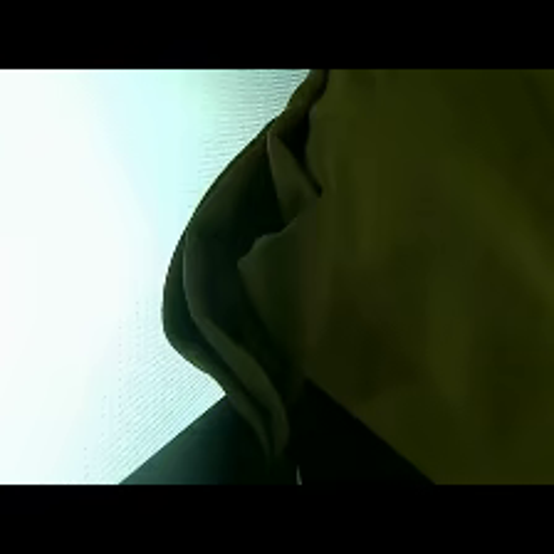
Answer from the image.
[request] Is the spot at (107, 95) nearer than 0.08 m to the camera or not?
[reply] no
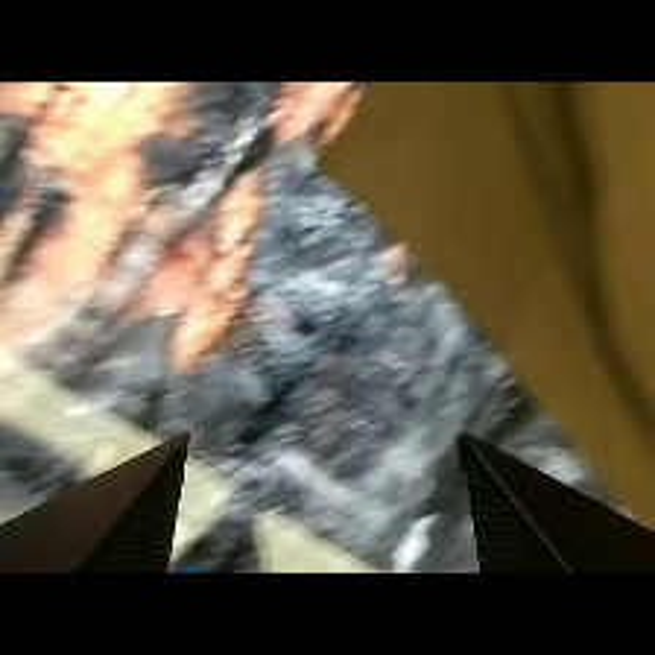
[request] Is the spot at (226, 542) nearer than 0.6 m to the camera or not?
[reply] yes
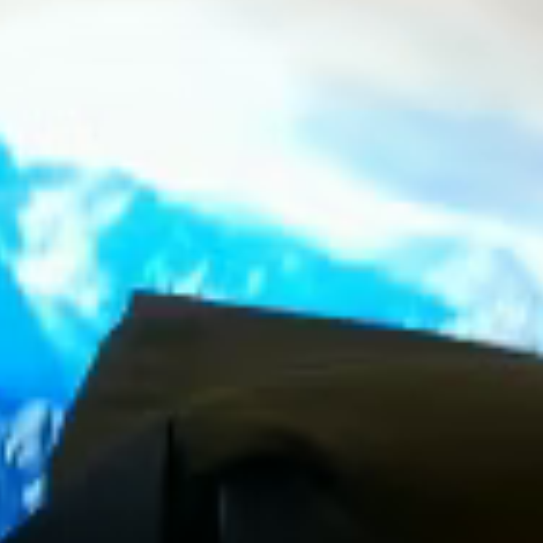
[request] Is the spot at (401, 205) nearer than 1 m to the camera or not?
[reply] yes
